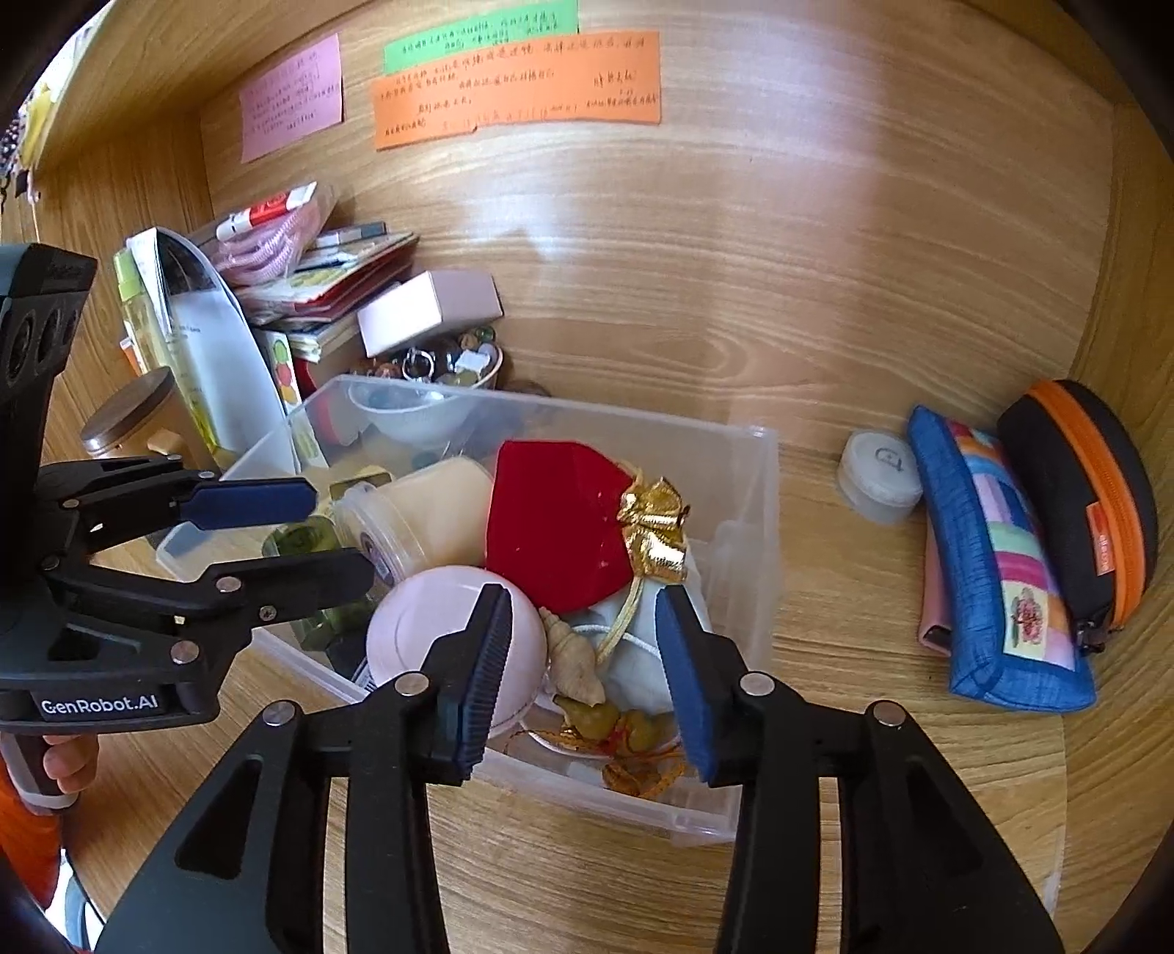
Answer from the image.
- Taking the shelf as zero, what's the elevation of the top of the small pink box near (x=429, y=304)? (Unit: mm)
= 119
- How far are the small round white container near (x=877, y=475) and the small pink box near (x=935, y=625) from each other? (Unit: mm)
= 106
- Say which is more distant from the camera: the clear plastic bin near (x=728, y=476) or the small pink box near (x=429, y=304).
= small pink box
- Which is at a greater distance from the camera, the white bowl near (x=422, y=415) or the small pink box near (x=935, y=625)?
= white bowl
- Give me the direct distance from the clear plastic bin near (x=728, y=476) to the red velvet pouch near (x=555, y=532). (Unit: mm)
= 90
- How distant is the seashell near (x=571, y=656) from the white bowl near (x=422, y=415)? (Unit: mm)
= 169
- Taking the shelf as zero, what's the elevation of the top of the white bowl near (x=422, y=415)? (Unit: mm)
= 71
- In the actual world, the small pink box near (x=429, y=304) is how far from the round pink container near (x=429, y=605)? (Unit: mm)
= 182
